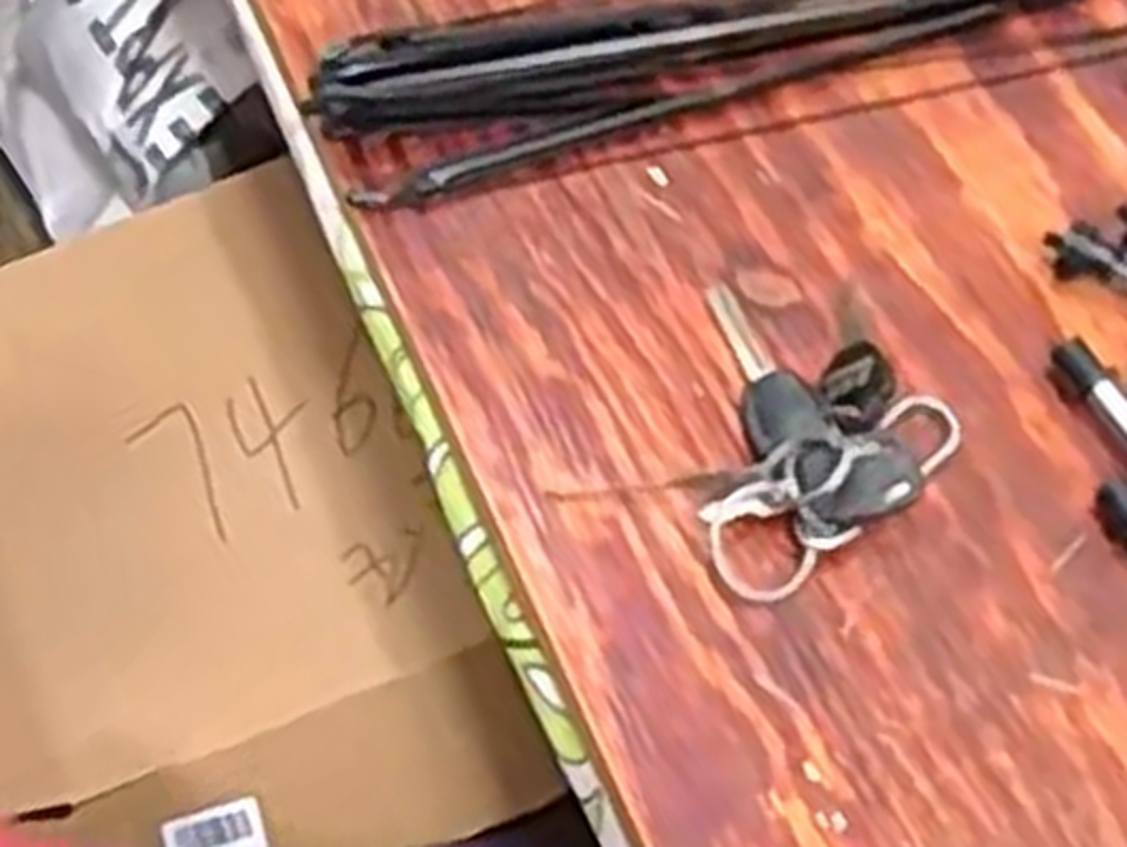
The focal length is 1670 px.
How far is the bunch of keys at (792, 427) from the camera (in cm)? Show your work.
Edges: (847, 333), (753, 606)
Actual size ≈ 8.8 cm
Size in the image = √((847 - 753)² + (606 - 333)²) = 289 px
Depth = focal length · actual size / size in the image = 1670 · 8.8 / 289 = 50.9 cm
